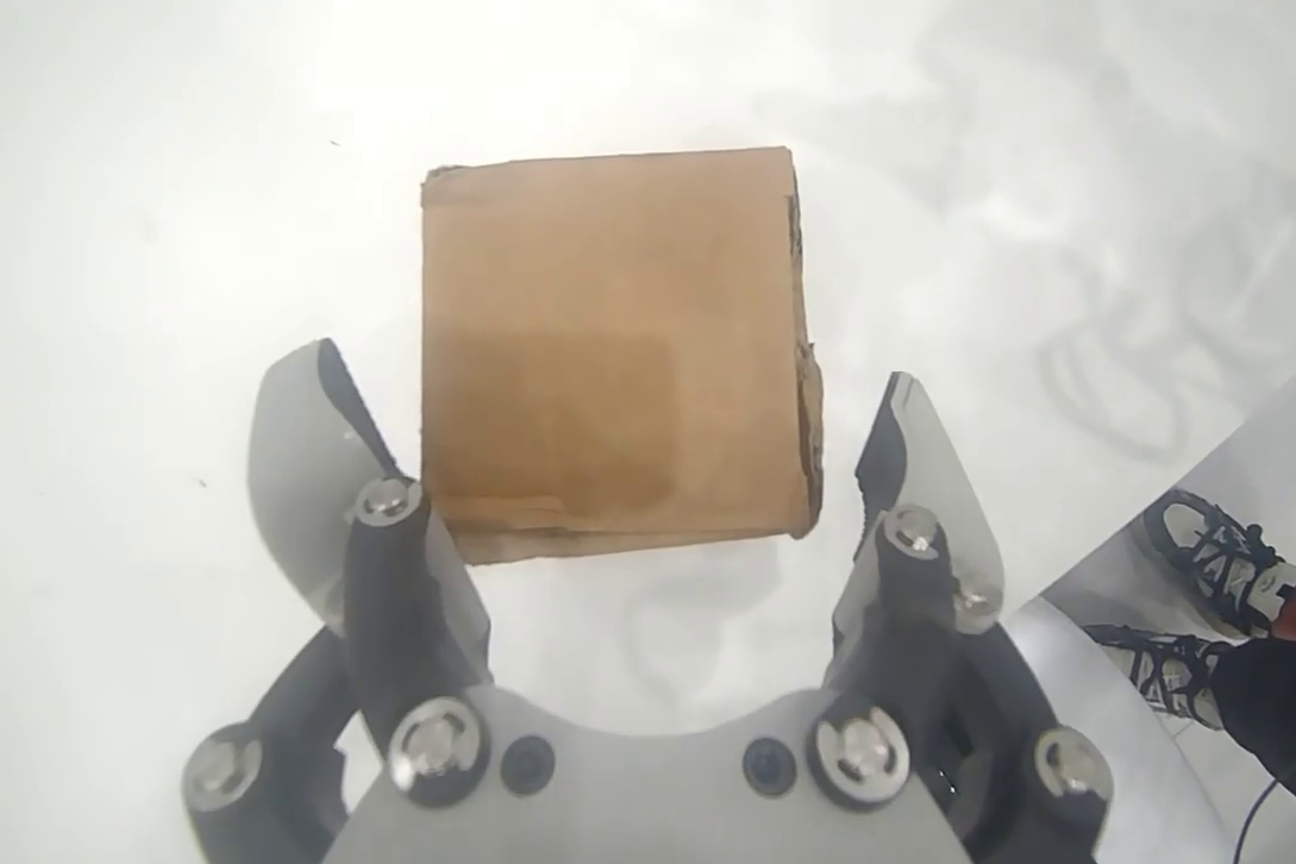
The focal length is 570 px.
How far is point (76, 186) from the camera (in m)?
0.206
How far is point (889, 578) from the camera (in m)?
0.080
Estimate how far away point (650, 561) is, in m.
0.193
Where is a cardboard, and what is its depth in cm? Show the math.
Position in the image: (621, 377)
Edges: (600, 157), (632, 548)
Span in the image = √((632 − 600)² + (548 − 157)²) = 392 px
Physical span ≈ 7.9 cm
Depth = focal length × physical span / span in the image = 570 × 7.9 / 392 = 11.5 cm
